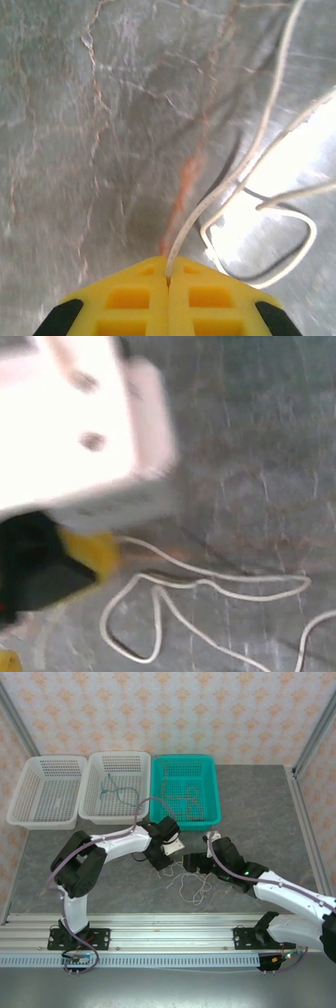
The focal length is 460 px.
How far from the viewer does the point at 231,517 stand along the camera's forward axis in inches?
8.71

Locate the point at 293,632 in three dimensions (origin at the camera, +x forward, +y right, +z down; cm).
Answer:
(19.0, 5.3, 5.4)

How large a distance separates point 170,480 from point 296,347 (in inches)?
5.73

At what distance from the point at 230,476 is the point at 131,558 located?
6.6 cm

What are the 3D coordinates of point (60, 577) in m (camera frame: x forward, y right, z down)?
(0.178, -0.040, 0.027)

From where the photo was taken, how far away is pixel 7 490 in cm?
12.8

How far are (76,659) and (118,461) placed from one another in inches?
6.05

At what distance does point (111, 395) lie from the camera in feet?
0.41

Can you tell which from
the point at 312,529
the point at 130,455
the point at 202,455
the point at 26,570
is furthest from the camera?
the point at 202,455

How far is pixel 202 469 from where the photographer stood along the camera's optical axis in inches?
9.36

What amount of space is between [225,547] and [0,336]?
262 mm

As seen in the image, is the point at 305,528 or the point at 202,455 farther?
the point at 202,455

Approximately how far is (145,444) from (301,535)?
10.6 cm

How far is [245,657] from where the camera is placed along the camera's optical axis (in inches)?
7.75

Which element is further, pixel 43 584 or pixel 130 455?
pixel 43 584

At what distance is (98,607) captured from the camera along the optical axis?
242 millimetres

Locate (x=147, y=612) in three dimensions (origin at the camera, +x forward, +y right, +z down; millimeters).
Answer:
(227, -9, 53)

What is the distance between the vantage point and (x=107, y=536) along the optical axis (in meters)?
0.23

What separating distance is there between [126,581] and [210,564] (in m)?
0.05

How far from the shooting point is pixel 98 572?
204mm

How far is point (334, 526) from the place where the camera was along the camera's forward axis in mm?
195

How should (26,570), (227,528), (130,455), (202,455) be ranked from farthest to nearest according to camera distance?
(202,455)
(227,528)
(26,570)
(130,455)

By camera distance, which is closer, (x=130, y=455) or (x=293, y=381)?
(x=130, y=455)
